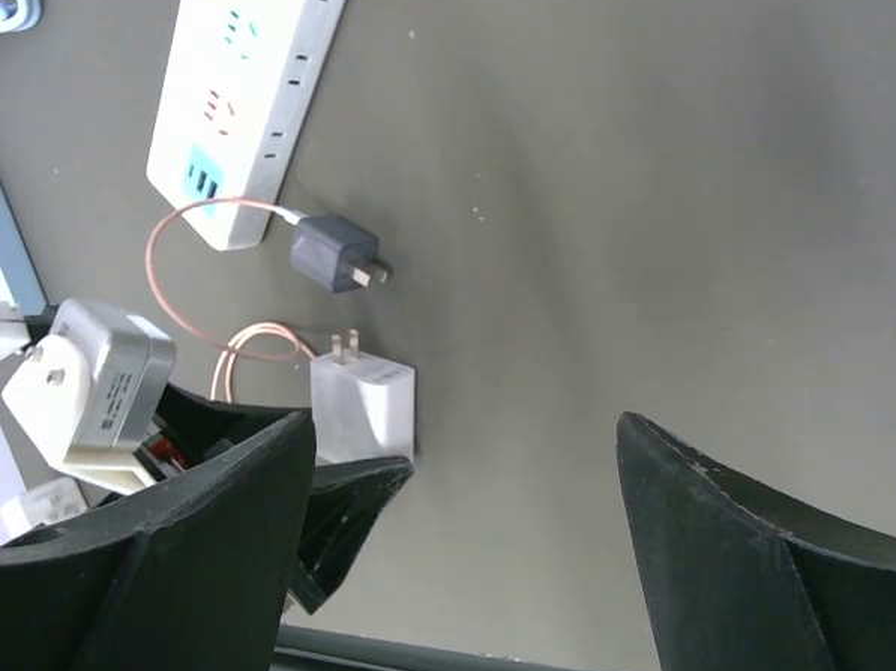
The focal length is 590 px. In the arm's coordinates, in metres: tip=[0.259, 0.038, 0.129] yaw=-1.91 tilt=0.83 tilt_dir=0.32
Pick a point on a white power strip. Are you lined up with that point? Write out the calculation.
White power strip: pixel (248, 53)
Going straight down, the gripper lands at: (627, 334)
Gap right in the picture ≈ -0.185 m
Gap up in the picture ≈ 0.121 m
Picture right, in the arm's axes = (cos(yaw), sin(yaw)) = (cos(-1.91), sin(-1.91)) = (-0.333, -0.943)
Picture up, in the arm's axes = (-sin(yaw), cos(yaw)) = (0.943, -0.333)
Move = gap right × picture right + gap up × picture up = -0.185 × (-0.333, -0.943) + 0.121 × (0.943, -0.333) = (0.176, 0.134) m
New position = tip + move = (0.259, 0.038) + (0.176, 0.134) = (0.435, 0.172) m
Distance to move = √(0.176² + 0.134²) = 0.221 m
Lined up (within 0.02 m)? 0.221 ≥ 0.02, so no
